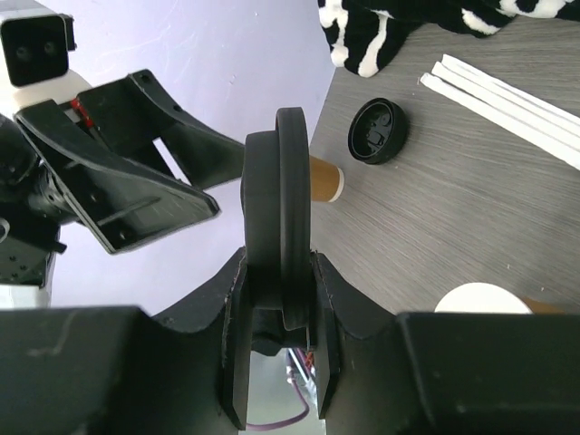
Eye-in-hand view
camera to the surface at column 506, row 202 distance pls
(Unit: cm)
34.4 cm

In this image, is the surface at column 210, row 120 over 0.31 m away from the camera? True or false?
True

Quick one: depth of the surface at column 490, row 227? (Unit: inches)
13.9 in

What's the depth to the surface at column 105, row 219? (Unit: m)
0.224 m

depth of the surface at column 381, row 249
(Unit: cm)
48.8 cm

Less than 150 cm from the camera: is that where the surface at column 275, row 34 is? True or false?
True

